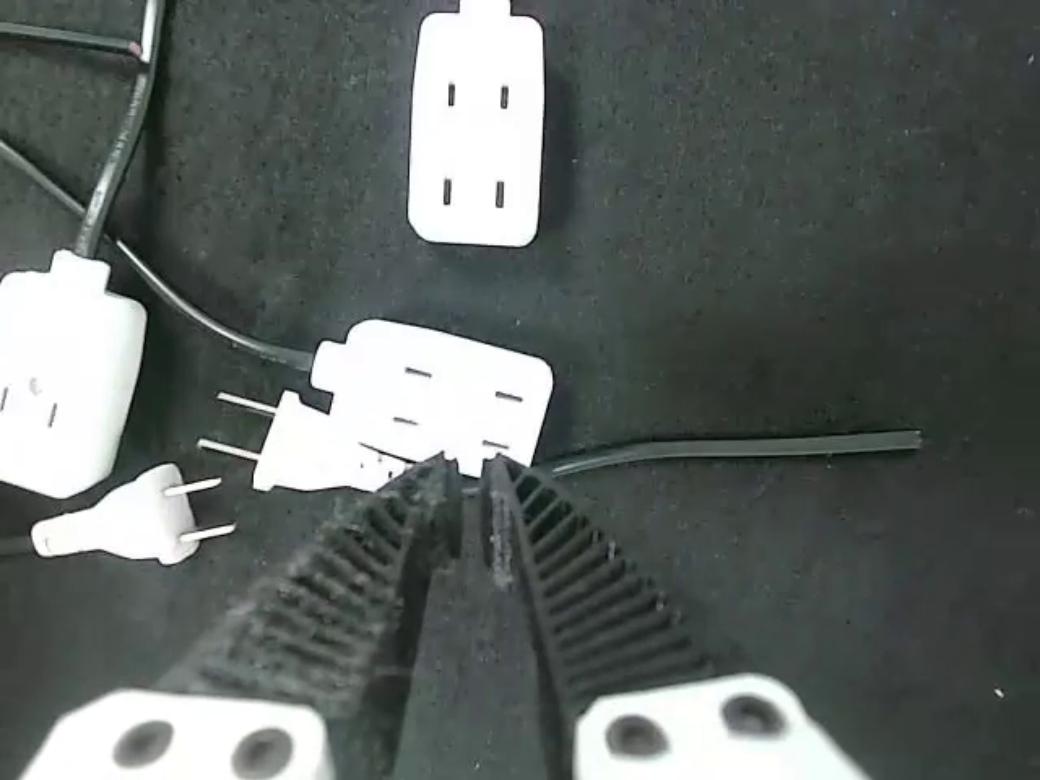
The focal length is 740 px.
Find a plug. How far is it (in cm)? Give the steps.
Pixel: (478, 90)
Edge pixels: (411, 119), (543, 125)
Apparent size = sqrt((543 - 411)^2 + (125 - 119)^2) = 132 px
Real size: about 3.0 cm
Distance from the camera = focal length * real size / apparent size = 740 * 3.0 / 132 = 16.8 cm
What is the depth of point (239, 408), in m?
0.190
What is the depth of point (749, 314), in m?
0.184
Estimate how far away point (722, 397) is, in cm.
18.6
